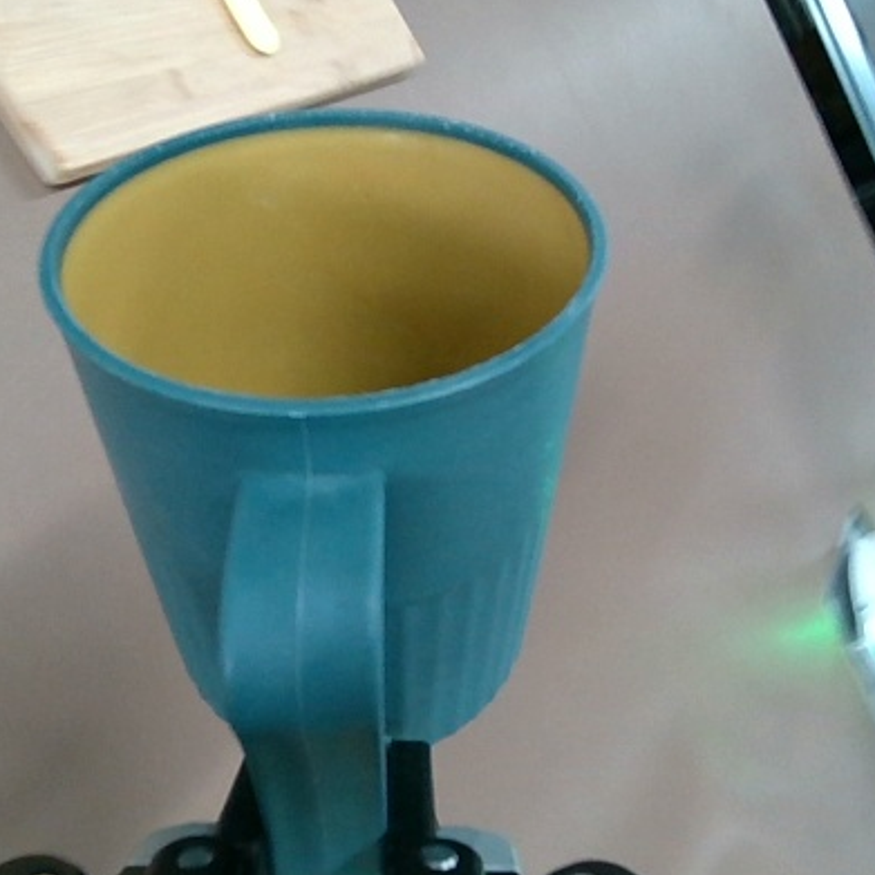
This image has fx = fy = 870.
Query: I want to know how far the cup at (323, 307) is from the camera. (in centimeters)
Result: 17
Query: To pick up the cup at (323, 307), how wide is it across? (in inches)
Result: 3
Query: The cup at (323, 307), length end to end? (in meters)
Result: 0.11
